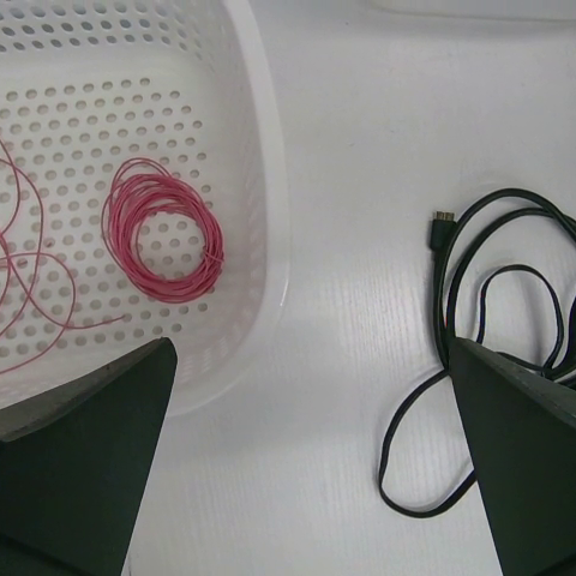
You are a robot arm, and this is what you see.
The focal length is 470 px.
left or right: which way should the white perforated basket at (95, 84) move to be centred horizontally in the shot?

right

With an aperture of 6 inches, is the gripper too narrow for the tight pink coil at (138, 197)?

no

Toward the white perforated basket at (95, 84), how far does the tight pink coil at (138, 197) need to go in each camera direction: left/right, up/down, forward/back? Report lengths in inches. A rough figure will do.

left by 1, then up by 3, then forward by 0

